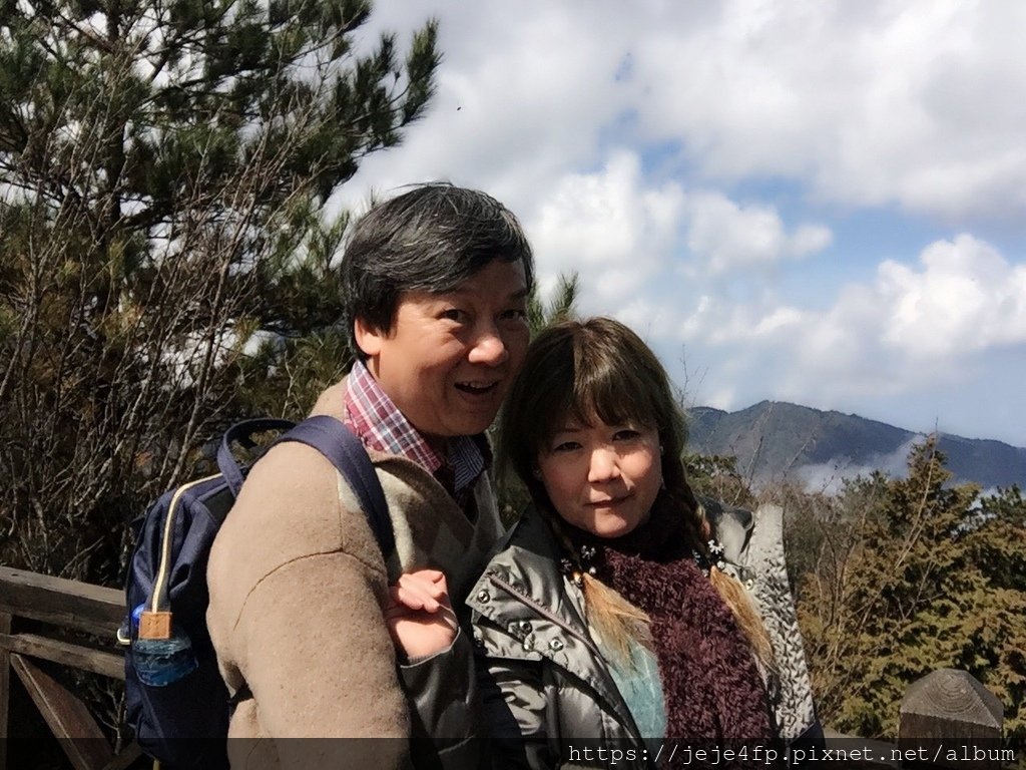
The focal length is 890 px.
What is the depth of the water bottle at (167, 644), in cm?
129.4
